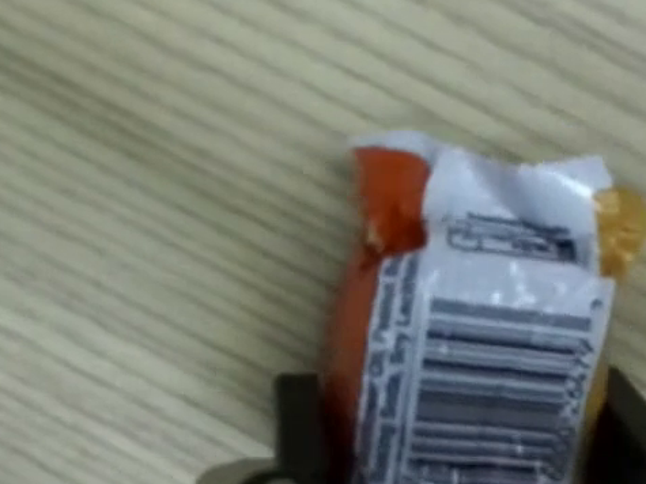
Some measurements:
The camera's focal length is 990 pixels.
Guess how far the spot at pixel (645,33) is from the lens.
About 16.3 centimeters

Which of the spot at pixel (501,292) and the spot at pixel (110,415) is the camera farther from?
The spot at pixel (110,415)

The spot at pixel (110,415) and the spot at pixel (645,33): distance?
About 11.0 centimeters

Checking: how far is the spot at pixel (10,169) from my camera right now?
About 16.8 centimeters

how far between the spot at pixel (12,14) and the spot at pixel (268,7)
About 4.2 centimeters

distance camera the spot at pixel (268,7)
About 16.4 centimeters

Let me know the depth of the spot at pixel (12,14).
About 16.4 centimeters

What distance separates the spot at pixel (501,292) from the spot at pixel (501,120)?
About 3.5 centimeters

